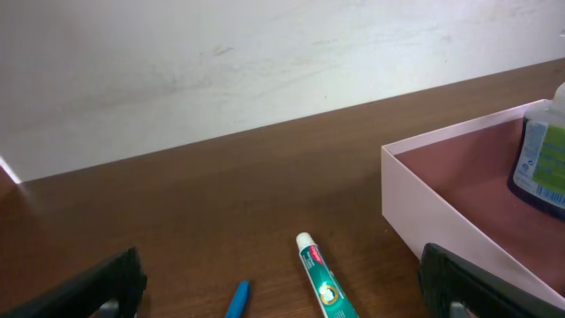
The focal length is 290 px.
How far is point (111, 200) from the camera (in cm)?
47.4
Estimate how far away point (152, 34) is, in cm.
49.9
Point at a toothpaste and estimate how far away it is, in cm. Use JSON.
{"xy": [328, 291], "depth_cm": 24.3}
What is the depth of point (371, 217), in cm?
33.4
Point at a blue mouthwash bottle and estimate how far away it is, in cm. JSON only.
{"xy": [536, 179], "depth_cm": 28.4}
